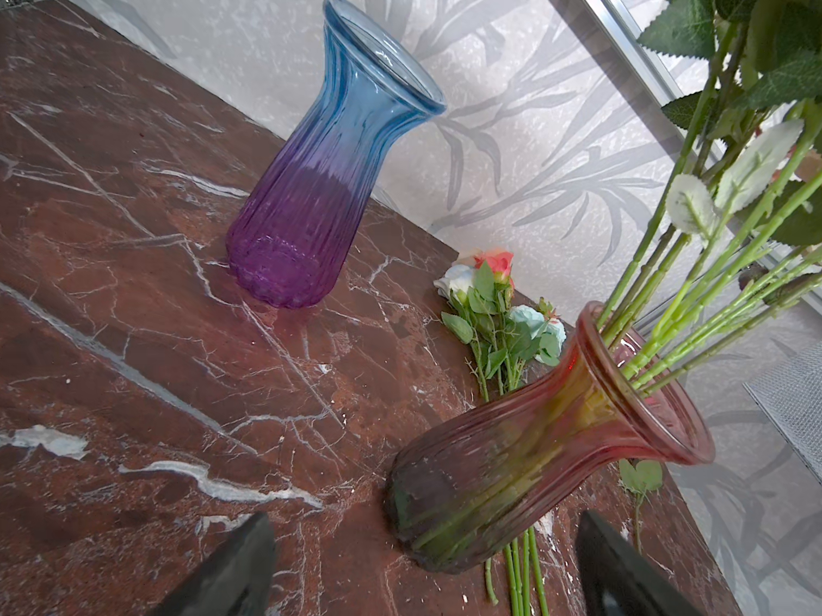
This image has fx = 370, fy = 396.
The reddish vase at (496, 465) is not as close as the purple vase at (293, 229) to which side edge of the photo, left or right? left
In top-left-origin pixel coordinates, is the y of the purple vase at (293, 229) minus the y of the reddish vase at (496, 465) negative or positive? negative
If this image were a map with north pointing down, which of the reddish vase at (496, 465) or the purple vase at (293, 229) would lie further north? the reddish vase
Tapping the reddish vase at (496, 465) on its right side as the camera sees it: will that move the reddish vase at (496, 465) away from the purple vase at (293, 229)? no
